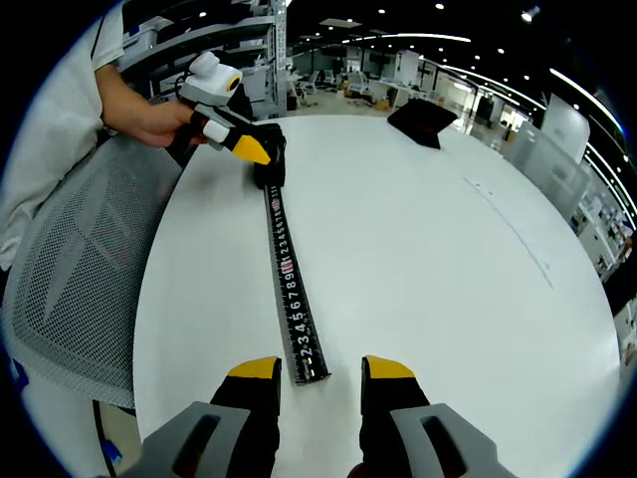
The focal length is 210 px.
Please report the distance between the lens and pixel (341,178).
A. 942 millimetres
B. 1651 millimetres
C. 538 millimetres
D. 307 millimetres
D
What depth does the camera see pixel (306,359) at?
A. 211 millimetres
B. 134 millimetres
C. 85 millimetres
B
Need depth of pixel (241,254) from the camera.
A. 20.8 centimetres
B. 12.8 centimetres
A
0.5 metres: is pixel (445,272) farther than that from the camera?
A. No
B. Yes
A
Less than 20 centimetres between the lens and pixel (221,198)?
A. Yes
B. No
B
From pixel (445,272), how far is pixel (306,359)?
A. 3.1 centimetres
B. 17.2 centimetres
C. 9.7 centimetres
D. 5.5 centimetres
B
